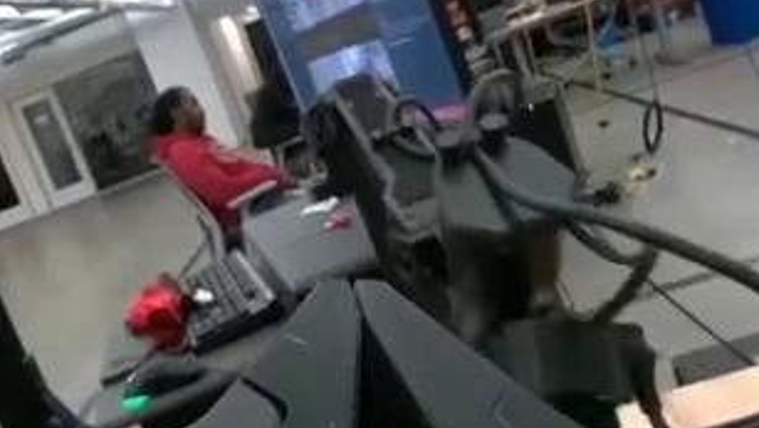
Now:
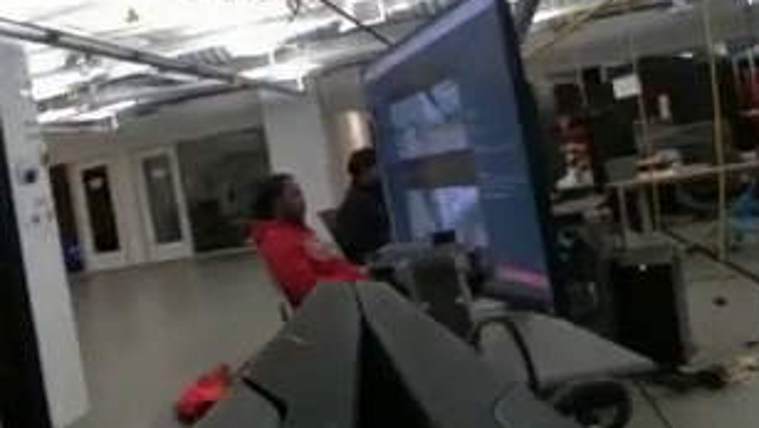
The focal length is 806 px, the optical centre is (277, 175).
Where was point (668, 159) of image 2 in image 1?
[533, 3]
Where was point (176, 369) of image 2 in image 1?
[111, 302]
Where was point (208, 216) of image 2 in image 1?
[103, 150]
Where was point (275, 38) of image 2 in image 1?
out of view
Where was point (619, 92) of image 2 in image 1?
out of view
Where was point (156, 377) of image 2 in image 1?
[90, 317]
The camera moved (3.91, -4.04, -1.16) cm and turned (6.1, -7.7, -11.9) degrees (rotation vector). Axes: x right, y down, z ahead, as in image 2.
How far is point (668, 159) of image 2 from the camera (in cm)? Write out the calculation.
In image 1: (533, 3)
Lens distortion: small
With the camera's turn undone = (533, 3) rotated by (-6.1, 7.7, 11.9) degrees = (676, 153)
Disparity in x = 676 - 668 = 8 px, too small to triangulate
Depth by eye ≈ 543.6 cm
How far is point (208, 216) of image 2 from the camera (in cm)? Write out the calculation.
In image 1: (103, 150)
Lens distortion: small
With the camera's turn undone = (103, 150) rotated by (-6.1, 7.7, 11.9) degrees = (213, 211)
Disparity in x = 213 - 208 = 5 px, too small to triangulate
Depth by eye ≈ 548.8 cm
